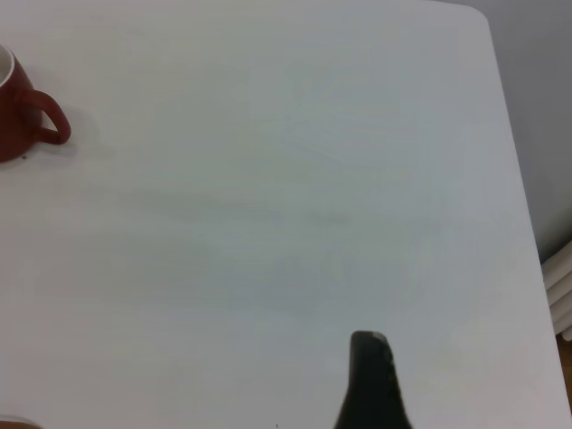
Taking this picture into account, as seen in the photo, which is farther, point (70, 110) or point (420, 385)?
point (70, 110)

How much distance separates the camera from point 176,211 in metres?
0.527

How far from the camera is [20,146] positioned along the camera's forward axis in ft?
1.723

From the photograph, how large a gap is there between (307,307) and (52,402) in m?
0.220

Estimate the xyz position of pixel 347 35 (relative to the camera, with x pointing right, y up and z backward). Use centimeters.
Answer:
(7.5, 21.9, -67.9)

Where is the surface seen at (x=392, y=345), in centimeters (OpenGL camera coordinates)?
(9.3, -11.5, -48.4)

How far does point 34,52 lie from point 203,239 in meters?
0.298

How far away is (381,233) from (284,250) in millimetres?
99

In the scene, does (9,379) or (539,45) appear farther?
(539,45)

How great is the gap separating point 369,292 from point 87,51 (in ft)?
1.340

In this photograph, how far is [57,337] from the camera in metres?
0.454

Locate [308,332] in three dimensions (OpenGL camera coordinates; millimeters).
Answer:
(20, -104, -481)

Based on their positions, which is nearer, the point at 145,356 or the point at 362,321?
the point at 145,356

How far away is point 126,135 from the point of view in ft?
1.858

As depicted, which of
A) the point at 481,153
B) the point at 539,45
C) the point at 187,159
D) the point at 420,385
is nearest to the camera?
the point at 420,385

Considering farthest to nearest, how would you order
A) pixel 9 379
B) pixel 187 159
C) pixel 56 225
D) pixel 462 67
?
pixel 462 67, pixel 187 159, pixel 56 225, pixel 9 379

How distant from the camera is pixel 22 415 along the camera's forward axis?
0.421m

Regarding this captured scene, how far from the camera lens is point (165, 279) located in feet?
1.611

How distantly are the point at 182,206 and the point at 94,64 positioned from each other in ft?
0.685

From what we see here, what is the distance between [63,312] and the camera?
46.6 centimetres

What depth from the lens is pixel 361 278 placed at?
0.514 metres

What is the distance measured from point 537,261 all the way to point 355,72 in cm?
28.8

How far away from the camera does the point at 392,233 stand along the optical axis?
542mm
